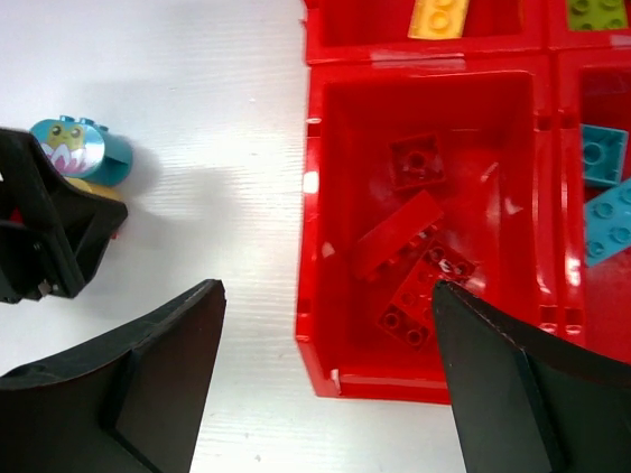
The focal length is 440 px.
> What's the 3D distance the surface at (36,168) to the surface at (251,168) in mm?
The Euclidean distance from the surface at (36,168) to the surface at (251,168) measures 133mm.
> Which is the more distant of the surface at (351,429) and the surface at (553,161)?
Between the surface at (351,429) and the surface at (553,161), the greater distance from the camera belongs to the surface at (351,429).
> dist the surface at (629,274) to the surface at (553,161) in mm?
The actual distance between the surface at (629,274) and the surface at (553,161) is close to 108mm.
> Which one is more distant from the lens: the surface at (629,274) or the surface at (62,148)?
Measured from the camera, the farther of the surface at (629,274) and the surface at (62,148) is the surface at (62,148).
